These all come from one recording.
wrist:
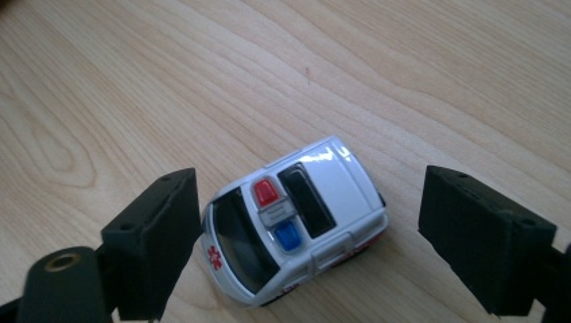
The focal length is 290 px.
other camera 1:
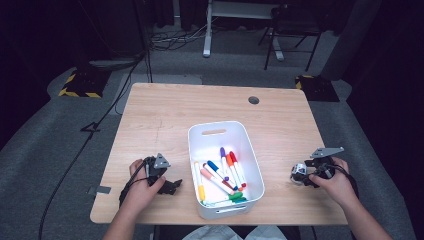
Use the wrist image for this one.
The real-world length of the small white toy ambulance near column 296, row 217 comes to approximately 5.6 cm.
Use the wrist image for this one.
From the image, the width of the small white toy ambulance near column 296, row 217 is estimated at 3.8 cm.
